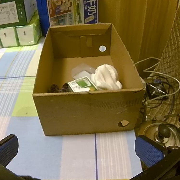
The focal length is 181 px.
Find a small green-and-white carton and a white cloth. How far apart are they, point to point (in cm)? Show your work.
Small green-and-white carton: at (82, 85), depth: about 44.7 cm
White cloth: at (107, 77), depth: about 44.5 cm
Offset in the image plane: about 6.5 cm
Depth offset = 44.7 - 44.5 = 0.2 cm
Distance = sqrt(offset in the image plane^2 + depth offset^2) = sqrt(6.5^2 + 0.2^2) = 6.5 cm
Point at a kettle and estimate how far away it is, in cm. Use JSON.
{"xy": [163, 136], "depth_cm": 50.2}
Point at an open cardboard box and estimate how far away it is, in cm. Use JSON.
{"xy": [89, 112], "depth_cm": 35.8}
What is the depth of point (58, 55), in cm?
63.5
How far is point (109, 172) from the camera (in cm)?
34.0
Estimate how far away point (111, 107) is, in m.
0.35
